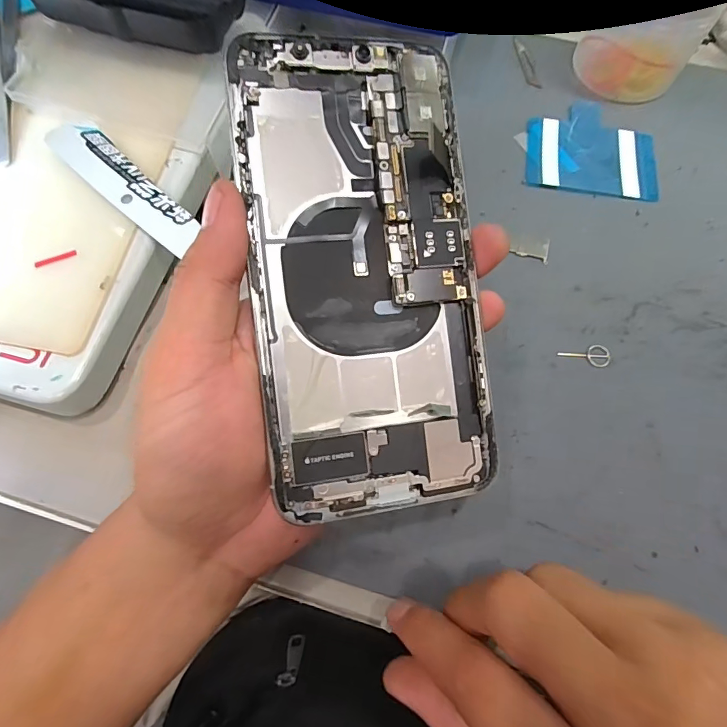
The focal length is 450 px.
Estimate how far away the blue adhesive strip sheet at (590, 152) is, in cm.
26.2
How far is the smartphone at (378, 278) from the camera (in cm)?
14.9
